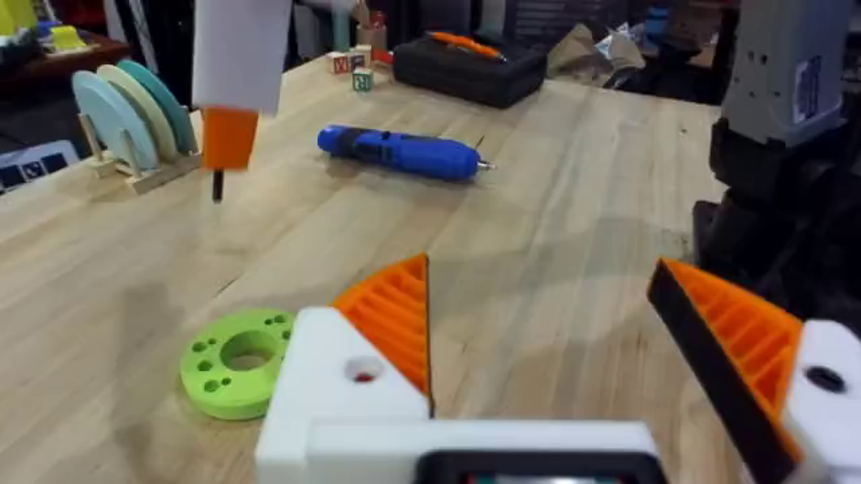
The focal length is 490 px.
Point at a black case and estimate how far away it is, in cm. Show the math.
Pixel: (471, 67)
Edges: (393, 62), (542, 79)
Size in pixels = √((542 - 393)² + (79 - 62)²) = 150 px
Physical size ≈ 26.8 cm
Distance from the camera = focal length · physical size / size in pixels = 490 · 26.8 / 150 = 87.5 cm
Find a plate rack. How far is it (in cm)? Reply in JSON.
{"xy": [143, 179], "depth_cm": 54.2}
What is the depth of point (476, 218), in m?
0.529
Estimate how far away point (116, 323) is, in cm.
38.5
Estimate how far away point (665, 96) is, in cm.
167.2
